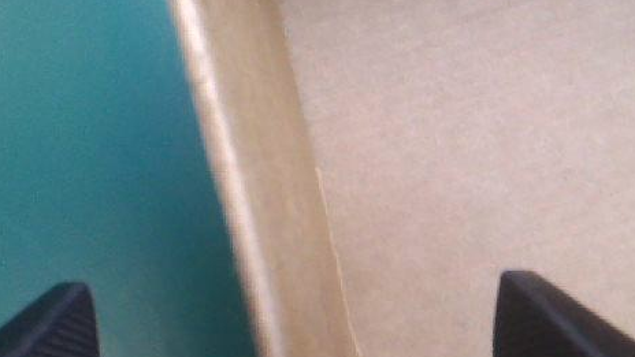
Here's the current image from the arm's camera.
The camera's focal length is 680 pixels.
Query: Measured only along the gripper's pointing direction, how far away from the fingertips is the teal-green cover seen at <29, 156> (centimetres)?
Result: 8 cm
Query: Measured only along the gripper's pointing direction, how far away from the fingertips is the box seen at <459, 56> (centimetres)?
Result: 9 cm
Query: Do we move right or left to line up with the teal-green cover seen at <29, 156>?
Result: Left
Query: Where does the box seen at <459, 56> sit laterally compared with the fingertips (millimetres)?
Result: 48 mm to the right
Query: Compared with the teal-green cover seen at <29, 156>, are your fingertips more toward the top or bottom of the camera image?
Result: Bottom
